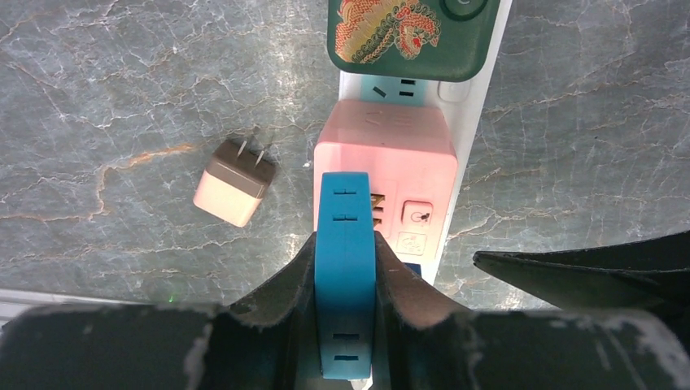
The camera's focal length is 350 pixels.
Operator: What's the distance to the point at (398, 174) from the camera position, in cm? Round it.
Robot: 15
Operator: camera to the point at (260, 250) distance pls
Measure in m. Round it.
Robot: 0.29
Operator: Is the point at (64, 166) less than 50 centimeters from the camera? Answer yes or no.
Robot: Yes
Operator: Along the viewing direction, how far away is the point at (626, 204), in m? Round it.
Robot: 0.25
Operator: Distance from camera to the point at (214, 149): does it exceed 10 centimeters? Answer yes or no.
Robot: Yes
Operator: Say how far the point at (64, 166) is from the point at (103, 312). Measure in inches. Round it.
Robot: 12
